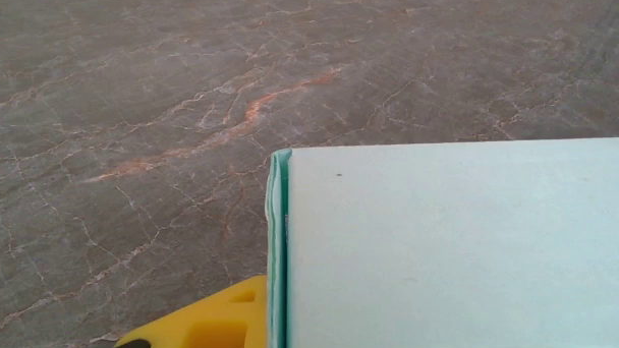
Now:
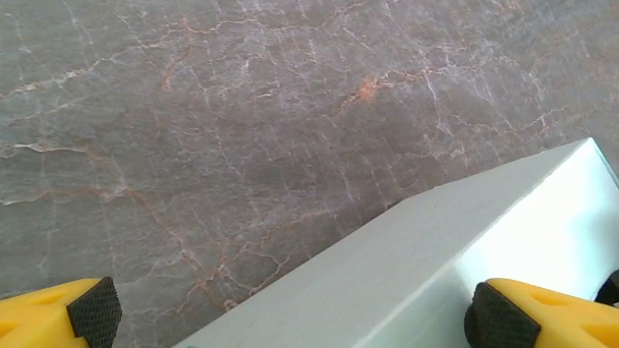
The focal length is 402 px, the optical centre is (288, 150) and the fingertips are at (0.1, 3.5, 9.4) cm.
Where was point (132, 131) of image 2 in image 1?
[204, 289]
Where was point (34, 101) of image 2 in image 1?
[104, 289]
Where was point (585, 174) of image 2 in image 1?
out of view
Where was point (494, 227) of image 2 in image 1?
out of view
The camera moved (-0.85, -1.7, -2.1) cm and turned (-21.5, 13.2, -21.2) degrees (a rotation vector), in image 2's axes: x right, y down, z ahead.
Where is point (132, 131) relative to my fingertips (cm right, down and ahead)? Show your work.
In image 1: (204, 289)
Lens distortion: small
Corrected for the turn = (204, 289) rotated by (21.5, -13.2, 21.2) degrees = (88, 82)
Disparity in y = 82 - 131 = -49 px
Pixels from centre = 82 - 150 = -68 px
Depth = (focal length * move down - pixels from centre * move ahead) / disparity = (402 * (-1.7) - (-68) * (-2.1)) / (-49) = (-683.4 - 142.8) / (-49) = -826.2 / (-49) = 16.9 cm
Right of the camera = (x - centre x) * depth / focal length = (132 - 288) * 16.9 / 402 = -6.6 cm
Down from the camera = (y - centre y) * depth / focal length = (131 - 150) * 16.9 / 402 = -0.8 cm
From the fingertips = (right, down, depth) - fingertips = (-6.6, -0.8, 16.9) - (0.1, 3.5, 9.4) = (-6.7, -4.3, 7.5) cm
If I closed now, would that point be between the fingertips? no
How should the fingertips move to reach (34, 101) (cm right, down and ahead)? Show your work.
In image 1: (104, 289)
Lens distortion: small
Corrected for the turn = (104, 289) rotated by (21.5, -13.2, 21.2) degrees = (-31, 42)
Disparity in x = -31 - 34 = -65 px
Pixels from centre = -31 - 288 = -319 px
Depth = (focal length * move right - pixels from centre * move ahead) / disparity = (402 * (-0.85) - (-319) * (-2.1)) / (-65) = (-341.7 - 669.9) / (-65) = -1011.6 / (-65) = 15.6 cm
Right of the camera = (x - centre x) * depth / focal length = (34 - 288) * 15.6 / 402 = -9.9 cm
Down from the camera = (y - centre y) * depth / focal length = (101 - 150) * 15.6 / 402 = -1.9 cm
From the fingertips = (right, down, depth) - fingertips = (-9.9, -1.9, 15.6) - (0.1, 3.5, 9.4) = (-10.0, -5.4, 6.2) cm
If I closed now, would that point be between the fingertips? no
